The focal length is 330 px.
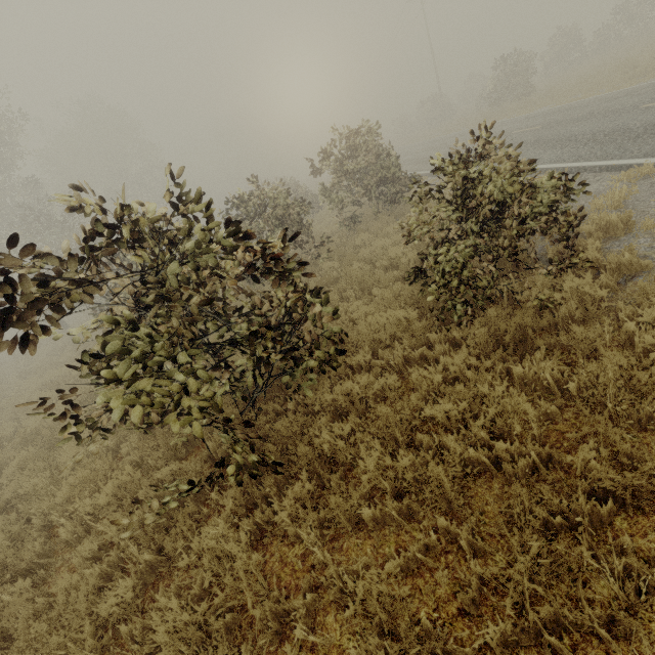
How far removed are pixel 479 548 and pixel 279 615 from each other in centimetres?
187

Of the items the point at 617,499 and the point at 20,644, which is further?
the point at 20,644

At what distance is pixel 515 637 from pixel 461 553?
66cm

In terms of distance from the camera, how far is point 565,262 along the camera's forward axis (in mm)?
5449

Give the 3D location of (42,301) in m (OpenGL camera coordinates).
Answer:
(-2.40, 0.22, -2.76)

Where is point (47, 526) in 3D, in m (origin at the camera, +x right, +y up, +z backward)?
(-4.77, -3.40, -5.59)

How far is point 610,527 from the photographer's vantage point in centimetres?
254

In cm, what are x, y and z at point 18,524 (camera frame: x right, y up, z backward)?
(-498, -318, -529)

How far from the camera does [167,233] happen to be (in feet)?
13.8

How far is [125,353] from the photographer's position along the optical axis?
9.09 ft

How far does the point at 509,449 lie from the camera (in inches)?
126

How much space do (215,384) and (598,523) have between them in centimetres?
361

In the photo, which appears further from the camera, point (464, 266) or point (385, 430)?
point (464, 266)

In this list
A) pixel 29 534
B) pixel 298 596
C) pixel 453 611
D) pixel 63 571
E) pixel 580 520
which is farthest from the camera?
pixel 29 534

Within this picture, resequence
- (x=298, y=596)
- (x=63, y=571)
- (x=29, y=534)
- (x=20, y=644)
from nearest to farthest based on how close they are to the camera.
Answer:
(x=298, y=596), (x=20, y=644), (x=63, y=571), (x=29, y=534)

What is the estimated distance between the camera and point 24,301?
2641 mm

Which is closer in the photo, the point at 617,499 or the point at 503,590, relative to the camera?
the point at 503,590

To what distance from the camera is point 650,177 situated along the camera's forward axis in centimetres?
649

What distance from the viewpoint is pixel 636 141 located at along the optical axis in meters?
7.84

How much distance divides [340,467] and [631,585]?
2.50m

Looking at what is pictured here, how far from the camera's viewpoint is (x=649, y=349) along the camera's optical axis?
3.43 meters

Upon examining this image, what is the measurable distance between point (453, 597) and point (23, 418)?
539 inches
